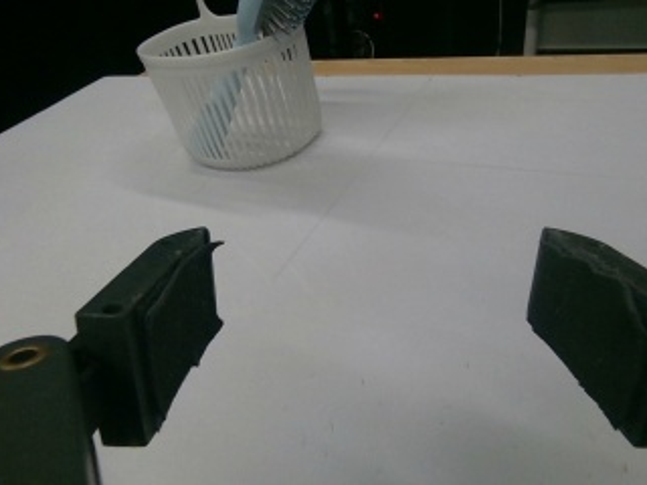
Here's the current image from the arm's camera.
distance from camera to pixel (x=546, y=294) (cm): 8.9
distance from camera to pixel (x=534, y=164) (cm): 28.1
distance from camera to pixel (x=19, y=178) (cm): 44.3
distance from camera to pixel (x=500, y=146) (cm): 30.6
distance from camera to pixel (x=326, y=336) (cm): 21.3
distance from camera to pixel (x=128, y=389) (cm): 6.9
